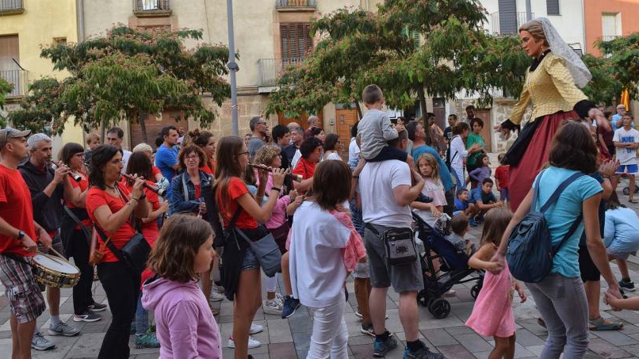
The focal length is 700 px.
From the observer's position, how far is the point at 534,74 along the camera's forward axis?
5.06m

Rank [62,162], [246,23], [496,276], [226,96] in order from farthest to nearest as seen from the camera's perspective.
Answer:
[246,23] → [226,96] → [62,162] → [496,276]

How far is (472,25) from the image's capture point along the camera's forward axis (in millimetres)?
14046

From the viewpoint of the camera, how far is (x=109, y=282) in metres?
4.98

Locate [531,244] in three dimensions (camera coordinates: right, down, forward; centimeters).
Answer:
(116, 35, 383)

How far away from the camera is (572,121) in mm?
4043

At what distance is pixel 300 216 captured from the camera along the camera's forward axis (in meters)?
4.45

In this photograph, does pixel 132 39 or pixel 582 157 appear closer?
pixel 582 157

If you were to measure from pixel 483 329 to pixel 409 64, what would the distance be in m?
9.50

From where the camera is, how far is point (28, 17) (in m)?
28.0

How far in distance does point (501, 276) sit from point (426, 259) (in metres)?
1.98

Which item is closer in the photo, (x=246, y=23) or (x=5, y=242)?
(x=5, y=242)

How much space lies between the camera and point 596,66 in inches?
762

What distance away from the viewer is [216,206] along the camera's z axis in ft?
17.4

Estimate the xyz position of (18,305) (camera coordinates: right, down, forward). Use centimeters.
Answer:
(-227, 95, 519)

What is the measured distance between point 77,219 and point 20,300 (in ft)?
4.14

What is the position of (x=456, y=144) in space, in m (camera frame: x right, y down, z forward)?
(2.28, -0.58, 11.68)

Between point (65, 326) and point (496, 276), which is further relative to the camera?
point (65, 326)

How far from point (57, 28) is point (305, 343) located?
25447 millimetres

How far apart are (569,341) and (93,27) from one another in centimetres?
2692

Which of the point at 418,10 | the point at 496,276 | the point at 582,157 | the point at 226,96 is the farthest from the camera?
the point at 226,96

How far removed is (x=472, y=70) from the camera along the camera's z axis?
545 inches

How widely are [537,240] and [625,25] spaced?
33.0 m
